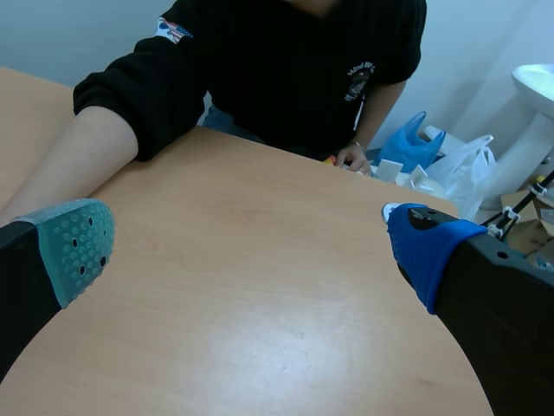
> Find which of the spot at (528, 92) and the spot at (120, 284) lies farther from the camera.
That's the spot at (528, 92).
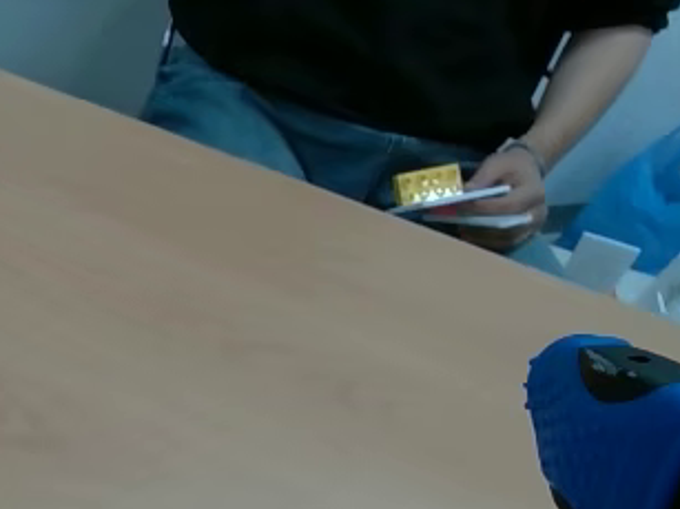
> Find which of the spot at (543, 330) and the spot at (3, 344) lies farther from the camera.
That's the spot at (543, 330).
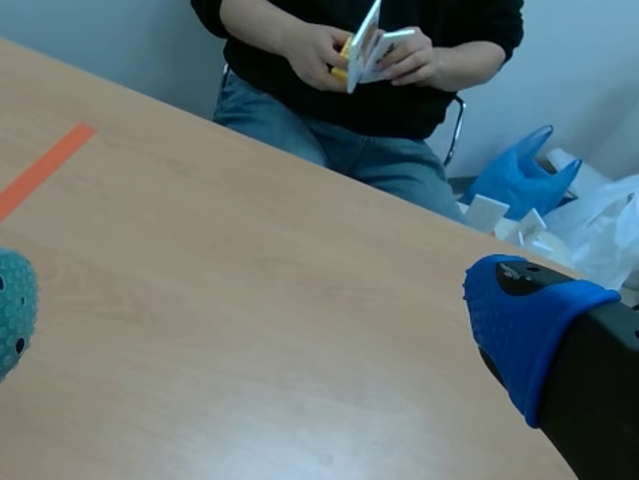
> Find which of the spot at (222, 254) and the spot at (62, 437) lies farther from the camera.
That's the spot at (222, 254).
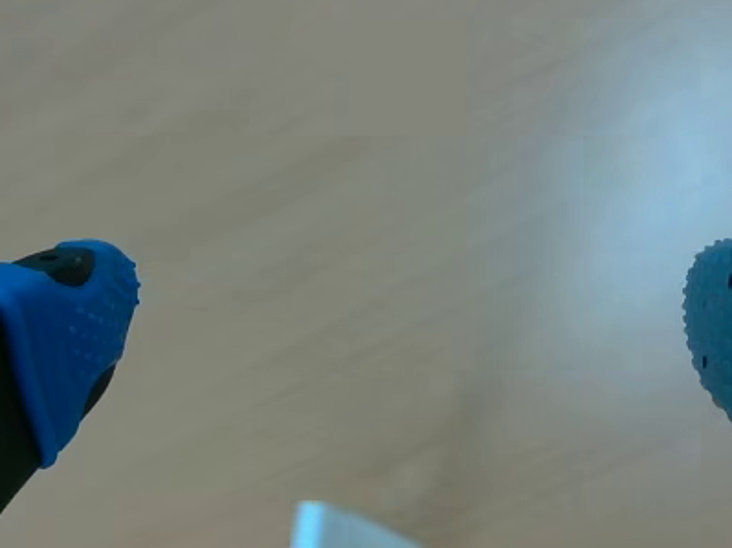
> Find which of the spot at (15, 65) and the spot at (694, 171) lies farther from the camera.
That's the spot at (15, 65).
